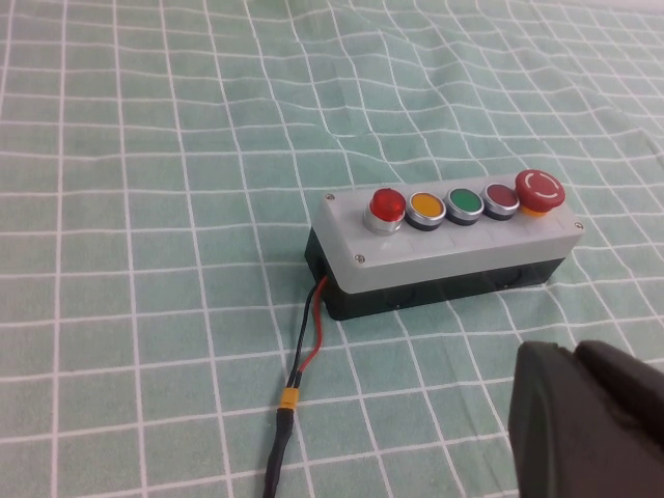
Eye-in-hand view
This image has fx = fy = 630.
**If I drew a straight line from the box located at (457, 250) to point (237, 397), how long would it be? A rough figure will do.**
Roughly 18 cm

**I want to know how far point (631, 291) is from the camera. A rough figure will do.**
Roughly 55 cm

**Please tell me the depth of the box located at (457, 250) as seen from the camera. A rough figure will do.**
Roughly 45 cm

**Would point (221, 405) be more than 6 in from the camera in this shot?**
Yes

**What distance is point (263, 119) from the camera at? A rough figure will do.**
Roughly 59 cm

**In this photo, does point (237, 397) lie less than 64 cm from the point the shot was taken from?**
Yes

